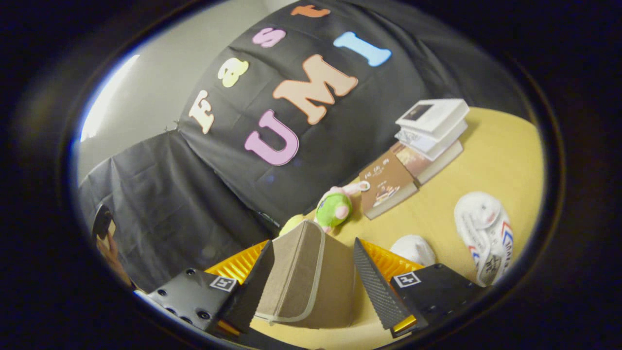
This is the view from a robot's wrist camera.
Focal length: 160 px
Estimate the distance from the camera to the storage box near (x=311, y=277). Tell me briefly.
Maybe 224 millimetres.
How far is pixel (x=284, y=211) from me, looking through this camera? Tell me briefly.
It's about 1133 millimetres away.
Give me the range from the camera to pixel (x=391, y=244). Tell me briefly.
Somewhere near 315 millimetres.
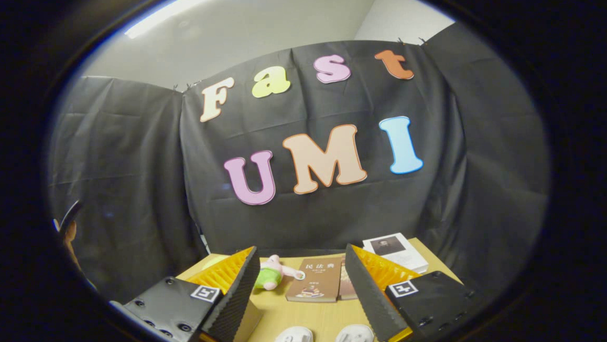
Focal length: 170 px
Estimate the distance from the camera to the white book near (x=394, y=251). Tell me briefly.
Maybe 462 millimetres.
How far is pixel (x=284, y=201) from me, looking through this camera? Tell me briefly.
It's about 926 millimetres away.
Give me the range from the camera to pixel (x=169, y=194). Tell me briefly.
Somewhere near 875 millimetres.
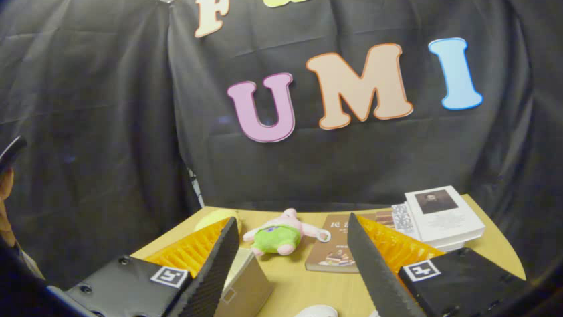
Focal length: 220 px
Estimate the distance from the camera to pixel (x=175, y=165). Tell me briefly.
Maybe 1139 millimetres.
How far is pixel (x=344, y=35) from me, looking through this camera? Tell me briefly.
It's about 755 millimetres away.
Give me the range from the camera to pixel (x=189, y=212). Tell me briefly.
Somewhere near 1190 millimetres.
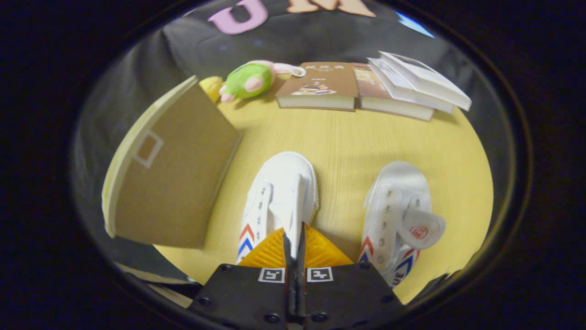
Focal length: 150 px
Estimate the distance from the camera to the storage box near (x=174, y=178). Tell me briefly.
Maybe 154 millimetres.
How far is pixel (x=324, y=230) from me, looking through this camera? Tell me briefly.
It's about 184 millimetres away.
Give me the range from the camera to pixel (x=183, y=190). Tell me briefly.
Somewhere near 170 millimetres.
